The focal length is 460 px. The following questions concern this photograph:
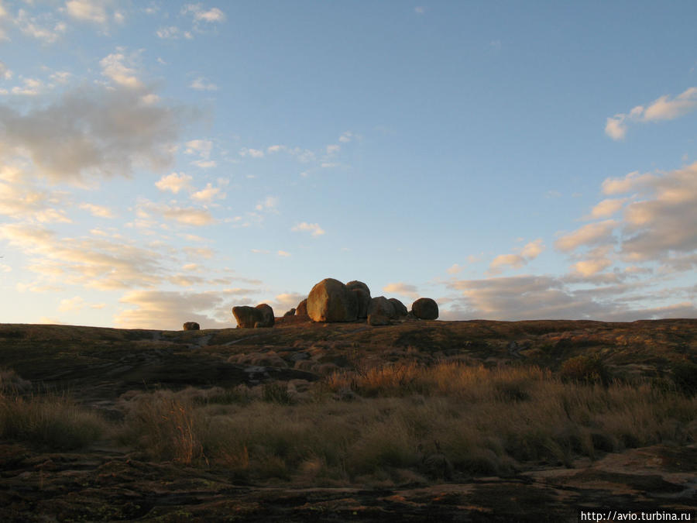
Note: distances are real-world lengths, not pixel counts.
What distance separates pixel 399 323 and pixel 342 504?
42.2m

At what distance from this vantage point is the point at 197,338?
43031 mm

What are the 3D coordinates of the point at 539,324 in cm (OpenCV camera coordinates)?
(1483, 487, 3603)

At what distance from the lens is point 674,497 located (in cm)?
416

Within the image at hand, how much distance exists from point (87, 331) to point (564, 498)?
45.4m

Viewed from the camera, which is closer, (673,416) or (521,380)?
(673,416)

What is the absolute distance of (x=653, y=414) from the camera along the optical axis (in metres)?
8.12

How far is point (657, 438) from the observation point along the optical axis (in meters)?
7.12

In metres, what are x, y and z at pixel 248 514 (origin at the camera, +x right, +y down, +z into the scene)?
(-0.79, 2.00, 3.67)

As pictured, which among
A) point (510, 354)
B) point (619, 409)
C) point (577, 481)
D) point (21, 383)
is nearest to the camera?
point (577, 481)

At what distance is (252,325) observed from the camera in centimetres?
5075

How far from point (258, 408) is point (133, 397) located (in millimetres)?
5605

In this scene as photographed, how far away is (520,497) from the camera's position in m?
4.18

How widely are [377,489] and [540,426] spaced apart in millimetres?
3507

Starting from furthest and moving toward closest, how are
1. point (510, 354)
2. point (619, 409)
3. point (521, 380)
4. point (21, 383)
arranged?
point (510, 354) → point (21, 383) → point (521, 380) → point (619, 409)

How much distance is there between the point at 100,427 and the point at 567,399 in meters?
8.75

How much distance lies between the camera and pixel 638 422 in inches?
296

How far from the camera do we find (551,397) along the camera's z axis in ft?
30.3

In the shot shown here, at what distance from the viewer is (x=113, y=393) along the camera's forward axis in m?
14.7

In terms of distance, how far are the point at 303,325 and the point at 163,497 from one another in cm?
4362

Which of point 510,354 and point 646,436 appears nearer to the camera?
point 646,436

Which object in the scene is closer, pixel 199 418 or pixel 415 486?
pixel 415 486

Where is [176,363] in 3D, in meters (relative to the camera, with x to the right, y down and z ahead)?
(-7.83, 4.67, 21.19)
